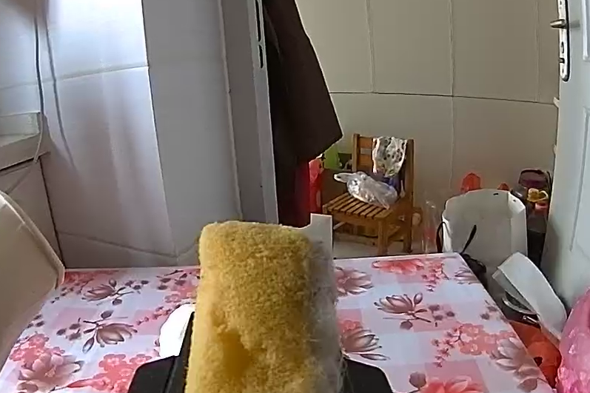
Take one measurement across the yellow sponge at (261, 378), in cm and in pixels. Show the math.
Physical span ≈ 2.8 cm
Edge pixels: (186, 377), (339, 380)
Span in pixels = √((339 - 186)² + (380 - 377)²) = 153 px
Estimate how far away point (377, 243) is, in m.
1.923
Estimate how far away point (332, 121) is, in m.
0.971
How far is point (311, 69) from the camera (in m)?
0.906
